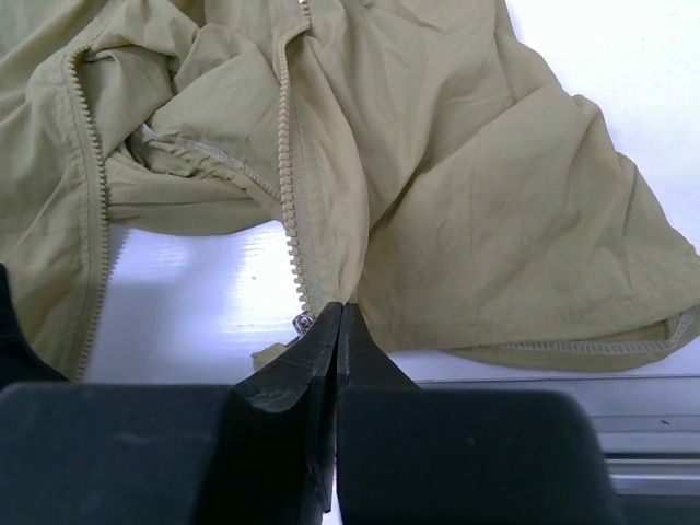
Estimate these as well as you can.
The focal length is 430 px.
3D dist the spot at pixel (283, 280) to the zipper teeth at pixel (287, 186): 2.7 inches.
